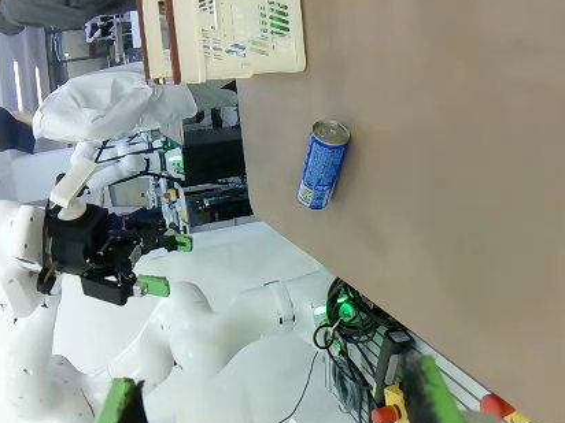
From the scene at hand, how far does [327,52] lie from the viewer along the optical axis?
2.210ft

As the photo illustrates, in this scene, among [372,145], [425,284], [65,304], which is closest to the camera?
[425,284]

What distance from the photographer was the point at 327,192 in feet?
2.31

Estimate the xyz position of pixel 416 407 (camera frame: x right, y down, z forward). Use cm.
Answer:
(3.5, 5.1, 11.9)

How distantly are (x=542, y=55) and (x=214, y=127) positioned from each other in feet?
11.63

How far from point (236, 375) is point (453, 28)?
6.662 ft

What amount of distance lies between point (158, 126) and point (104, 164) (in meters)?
0.98

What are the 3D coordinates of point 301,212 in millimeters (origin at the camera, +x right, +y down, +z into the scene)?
(33, 2, 874)

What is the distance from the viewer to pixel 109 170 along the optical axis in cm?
275.6

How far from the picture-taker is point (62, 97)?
176.2 cm

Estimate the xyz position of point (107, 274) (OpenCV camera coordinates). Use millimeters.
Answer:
(-212, 75, 568)

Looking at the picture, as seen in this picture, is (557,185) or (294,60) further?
(294,60)

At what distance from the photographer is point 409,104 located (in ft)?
1.70

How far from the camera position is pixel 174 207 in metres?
3.07

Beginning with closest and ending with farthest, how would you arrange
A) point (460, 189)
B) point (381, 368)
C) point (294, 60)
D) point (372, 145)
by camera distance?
point (460, 189) → point (372, 145) → point (294, 60) → point (381, 368)

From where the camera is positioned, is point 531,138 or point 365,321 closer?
point 531,138

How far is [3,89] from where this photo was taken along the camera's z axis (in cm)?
478.9

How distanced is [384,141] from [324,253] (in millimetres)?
282

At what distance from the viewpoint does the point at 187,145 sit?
3110 millimetres

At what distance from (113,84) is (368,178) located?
1.46 m

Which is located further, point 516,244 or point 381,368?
point 381,368

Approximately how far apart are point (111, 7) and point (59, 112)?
1.458ft

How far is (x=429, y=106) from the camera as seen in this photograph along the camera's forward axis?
1.589 ft
